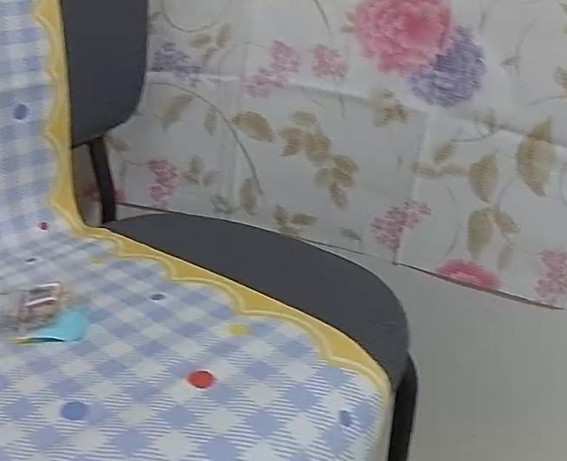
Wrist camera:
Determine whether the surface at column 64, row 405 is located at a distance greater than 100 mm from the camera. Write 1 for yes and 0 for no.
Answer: 1
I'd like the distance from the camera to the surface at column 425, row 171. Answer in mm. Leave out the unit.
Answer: 582
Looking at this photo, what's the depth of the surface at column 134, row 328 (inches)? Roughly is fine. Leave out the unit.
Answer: 13
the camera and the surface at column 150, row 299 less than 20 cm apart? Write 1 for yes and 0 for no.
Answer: 0
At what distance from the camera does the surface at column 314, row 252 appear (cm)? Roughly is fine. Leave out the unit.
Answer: 46
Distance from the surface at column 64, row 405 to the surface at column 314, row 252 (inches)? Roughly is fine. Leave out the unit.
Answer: 10
